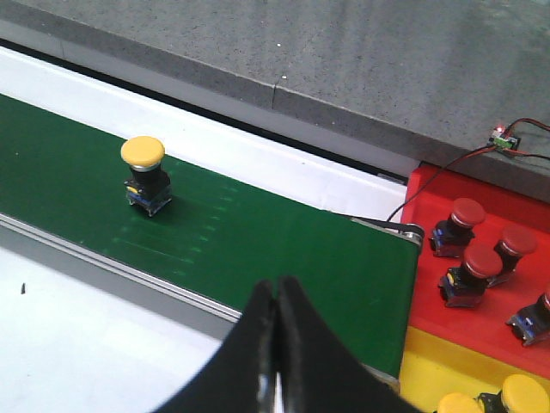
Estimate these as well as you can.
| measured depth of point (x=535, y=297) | 0.503 m. |
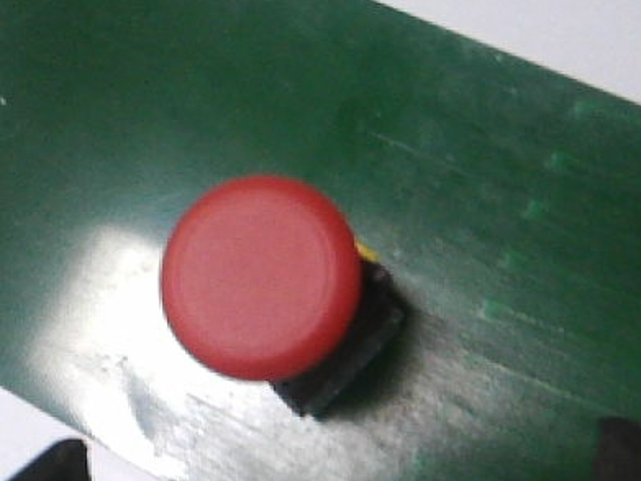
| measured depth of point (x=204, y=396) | 0.218 m. |
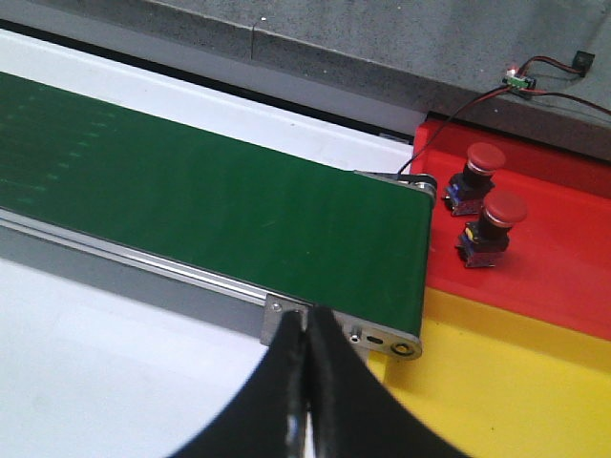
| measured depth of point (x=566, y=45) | 0.633 m. |
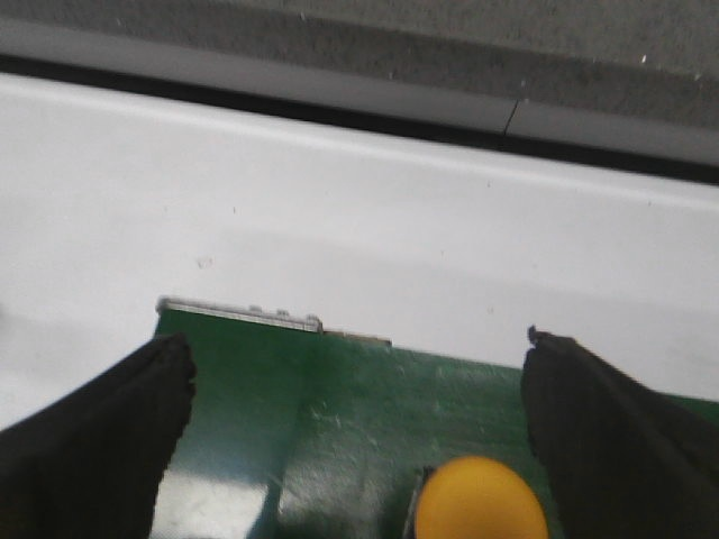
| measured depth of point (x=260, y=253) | 0.345 m. |
